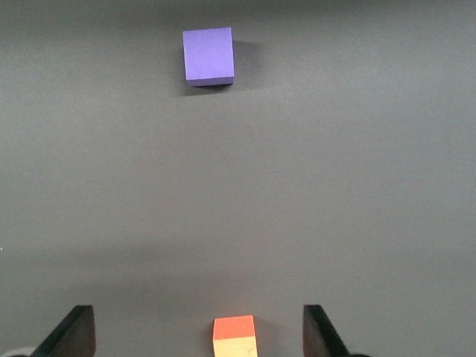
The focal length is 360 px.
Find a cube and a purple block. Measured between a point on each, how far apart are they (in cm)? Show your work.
Cube: at (234, 333), depth ~ 51.7 cm
Purple block: at (207, 47), depth ~ 44.0 cm
Gap across the image ~ 38.7 cm
Depth gap = 51.7 - 44.0 = 7.7 cm
Distance = sqrt(gap across the image**2 + depth gap**2) = sqrt(38.7**2 + 7.7**2) = 39.5 cm
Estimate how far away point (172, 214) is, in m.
0.54
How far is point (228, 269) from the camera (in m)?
0.55
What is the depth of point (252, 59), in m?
0.50
